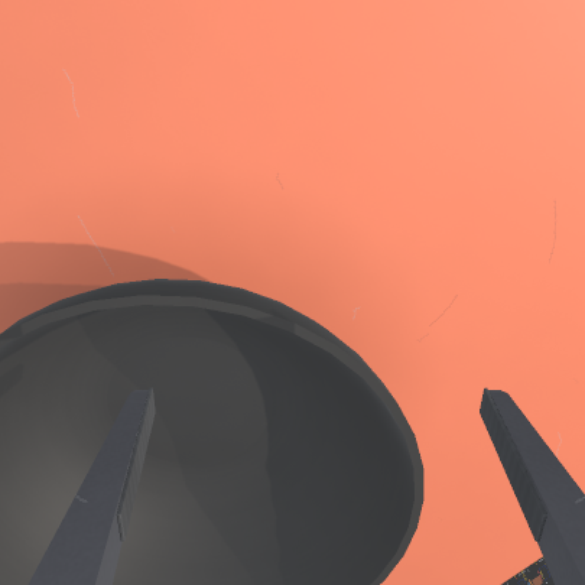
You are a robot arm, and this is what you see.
Distance from the fingertips to the bowl @ (x=221, y=454): 0.138m.
Distance from the fingertips to point (x=239, y=324): 0.096m.
Distance from the fingertips to point (x=345, y=214): 0.092m.
